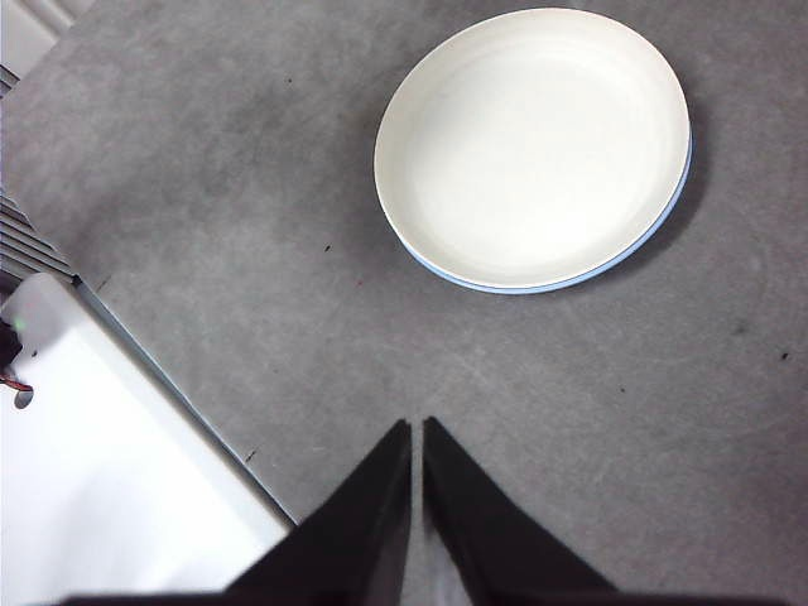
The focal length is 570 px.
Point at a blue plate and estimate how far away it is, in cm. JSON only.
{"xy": [556, 282], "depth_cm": 34.2}
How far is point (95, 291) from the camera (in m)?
0.49
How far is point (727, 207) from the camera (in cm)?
34.3
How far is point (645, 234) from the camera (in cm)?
32.6
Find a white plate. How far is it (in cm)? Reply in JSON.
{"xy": [530, 145], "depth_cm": 39.4}
